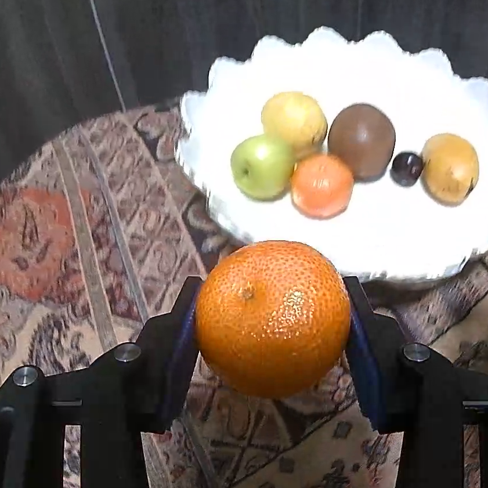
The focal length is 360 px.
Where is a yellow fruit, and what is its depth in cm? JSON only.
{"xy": [293, 118], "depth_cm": 27.6}
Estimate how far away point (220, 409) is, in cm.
18.1
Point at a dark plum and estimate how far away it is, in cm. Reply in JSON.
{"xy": [407, 169], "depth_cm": 27.3}
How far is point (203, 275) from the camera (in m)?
0.244
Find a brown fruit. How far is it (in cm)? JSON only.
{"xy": [361, 140], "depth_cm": 26.4}
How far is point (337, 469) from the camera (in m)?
0.154
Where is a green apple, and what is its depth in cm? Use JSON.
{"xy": [262, 167], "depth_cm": 25.4}
